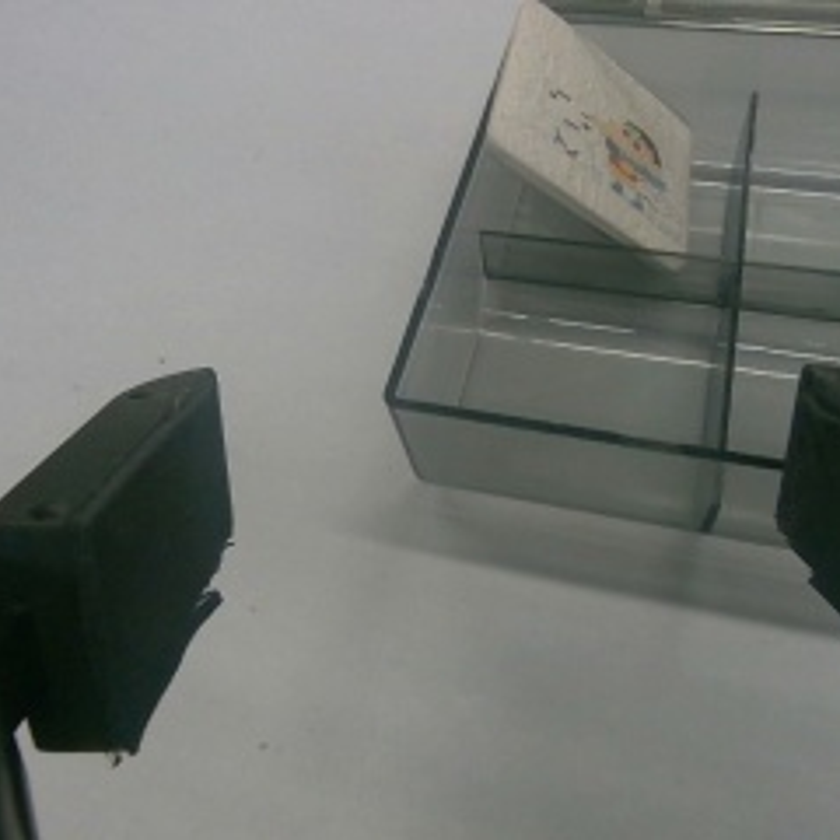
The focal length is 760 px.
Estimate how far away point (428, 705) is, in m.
0.151
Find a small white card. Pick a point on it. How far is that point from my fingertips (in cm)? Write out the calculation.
Where the fingertips would meet: pixel (509, 478), depth ≈ 11.2 cm
Small white card: pixel (589, 134), depth ≈ 17.6 cm
Forward = object depth − fingertip depth = 17.6 − 11.2 = 6.4 cm
Right of the fingertips ≈ 2.4 cm
Down from the fingertips ≈ -7.5 cm
Straight-line distance = √(forward² + right² + down²) = √(6.4² + 2.4² + (-7.5)²) = 10.1 cm
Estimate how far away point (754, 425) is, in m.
0.172
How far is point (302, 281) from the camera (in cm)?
21.1
